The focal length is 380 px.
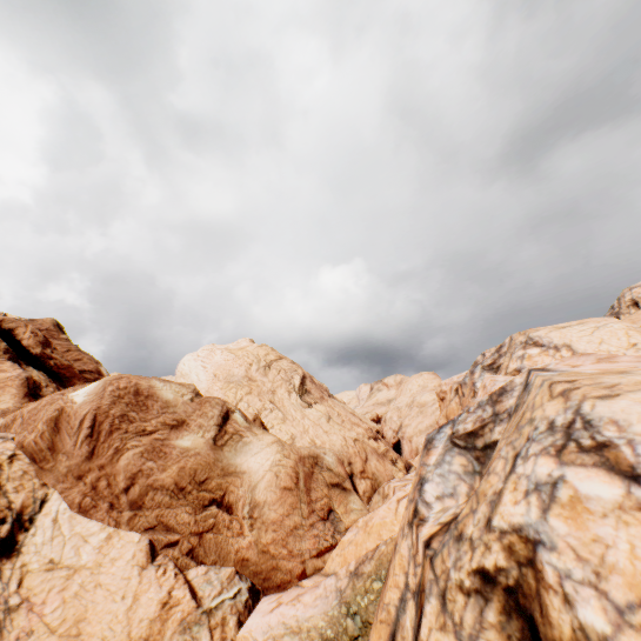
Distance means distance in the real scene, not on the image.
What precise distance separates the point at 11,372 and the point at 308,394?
2453 cm

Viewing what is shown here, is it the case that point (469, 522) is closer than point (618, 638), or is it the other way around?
point (618, 638)

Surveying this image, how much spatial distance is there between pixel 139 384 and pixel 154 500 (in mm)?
6626

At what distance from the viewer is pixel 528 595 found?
5.20 meters

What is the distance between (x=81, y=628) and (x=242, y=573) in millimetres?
6676

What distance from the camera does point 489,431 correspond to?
9227mm

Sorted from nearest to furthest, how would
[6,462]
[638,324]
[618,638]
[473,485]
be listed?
1. [618,638]
2. [473,485]
3. [6,462]
4. [638,324]

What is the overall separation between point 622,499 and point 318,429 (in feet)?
80.5

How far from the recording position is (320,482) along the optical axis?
23.0 meters

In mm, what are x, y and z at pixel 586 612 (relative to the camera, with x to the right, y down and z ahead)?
(3065, 3353, 4388)

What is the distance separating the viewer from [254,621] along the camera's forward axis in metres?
16.6

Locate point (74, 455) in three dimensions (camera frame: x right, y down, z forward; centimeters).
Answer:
(-1242, 684, 1974)

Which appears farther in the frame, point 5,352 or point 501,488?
point 5,352

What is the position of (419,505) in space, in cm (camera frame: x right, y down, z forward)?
(231, 428, 885)

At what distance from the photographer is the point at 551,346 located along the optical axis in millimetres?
27308

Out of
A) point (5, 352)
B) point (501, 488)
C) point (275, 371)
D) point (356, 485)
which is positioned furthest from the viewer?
point (5, 352)

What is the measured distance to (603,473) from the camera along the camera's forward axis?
16.5 feet

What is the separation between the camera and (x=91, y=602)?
15660 millimetres

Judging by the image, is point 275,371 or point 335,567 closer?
point 335,567

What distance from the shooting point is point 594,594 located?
441 cm

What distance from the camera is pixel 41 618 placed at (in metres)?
14.9

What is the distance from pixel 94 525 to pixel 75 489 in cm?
194

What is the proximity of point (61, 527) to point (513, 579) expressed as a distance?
20.1 m
